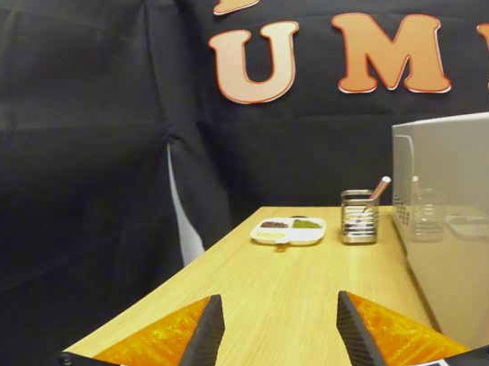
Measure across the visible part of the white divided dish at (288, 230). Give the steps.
True span ≈ 16.5 cm
Opposite edges: (251, 231), (324, 231)
Span in the image = 324 - 251 = 73 px
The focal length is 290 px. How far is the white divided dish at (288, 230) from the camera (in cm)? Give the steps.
Depth = focal length * true span / span in the image = 290 * 16.5 / 73 = 65.5 cm
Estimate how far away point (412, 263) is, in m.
0.39
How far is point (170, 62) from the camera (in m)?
0.97
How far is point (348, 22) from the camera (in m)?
0.80
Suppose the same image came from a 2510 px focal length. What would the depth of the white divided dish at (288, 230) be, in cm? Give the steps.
Depth = focal length * true span / span in the image = 2510 * 16.5 / 73 = 567.3 cm
